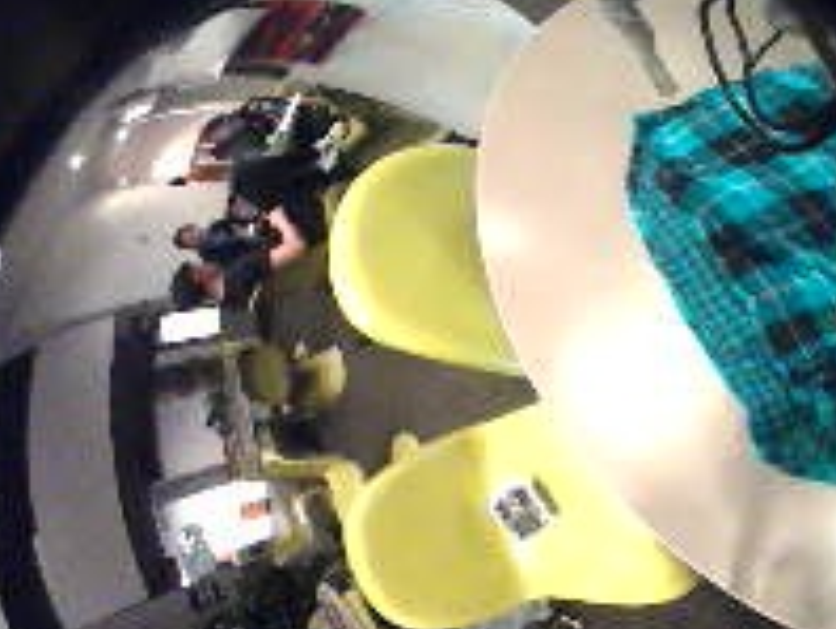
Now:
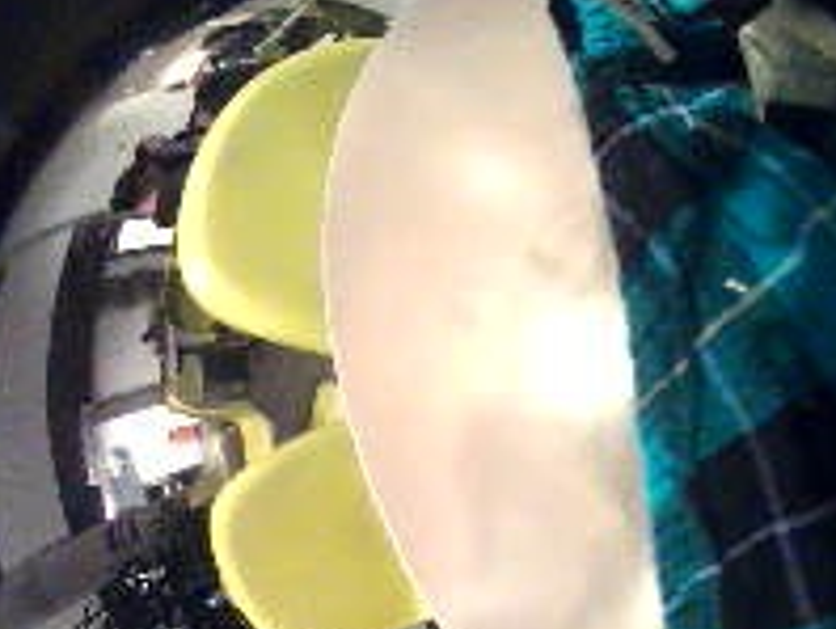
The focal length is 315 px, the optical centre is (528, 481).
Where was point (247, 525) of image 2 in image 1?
[380, 521]
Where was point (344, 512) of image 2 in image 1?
[458, 511]
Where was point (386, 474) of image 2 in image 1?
[556, 387]
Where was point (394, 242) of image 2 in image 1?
[548, 285]
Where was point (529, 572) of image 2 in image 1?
[635, 399]
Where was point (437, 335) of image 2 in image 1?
[579, 318]
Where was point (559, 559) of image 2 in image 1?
[646, 386]
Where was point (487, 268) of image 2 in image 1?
[596, 290]
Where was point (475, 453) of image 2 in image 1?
[603, 357]
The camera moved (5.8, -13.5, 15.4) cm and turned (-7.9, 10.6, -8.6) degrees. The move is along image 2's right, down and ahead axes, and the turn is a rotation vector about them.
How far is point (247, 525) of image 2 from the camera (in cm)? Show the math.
Match in image 1: (380, 521)
Lens distortion: too large to triangulate
Depth ~ 44.1 cm
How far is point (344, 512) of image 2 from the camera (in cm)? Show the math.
Match in image 1: (458, 511)
Lens distortion: too large to triangulate
Depth ~ 60.4 cm
